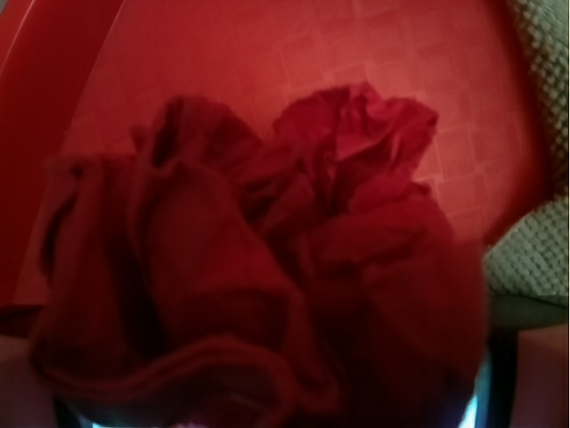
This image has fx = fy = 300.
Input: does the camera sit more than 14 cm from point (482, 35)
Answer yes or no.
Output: no
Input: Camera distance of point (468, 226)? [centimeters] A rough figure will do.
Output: 7 cm
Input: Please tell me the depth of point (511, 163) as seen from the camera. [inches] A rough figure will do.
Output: 3 in
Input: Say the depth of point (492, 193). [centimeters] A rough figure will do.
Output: 7 cm
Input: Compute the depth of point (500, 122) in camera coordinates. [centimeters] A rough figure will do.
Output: 7 cm
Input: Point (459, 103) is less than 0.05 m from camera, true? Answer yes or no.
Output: no
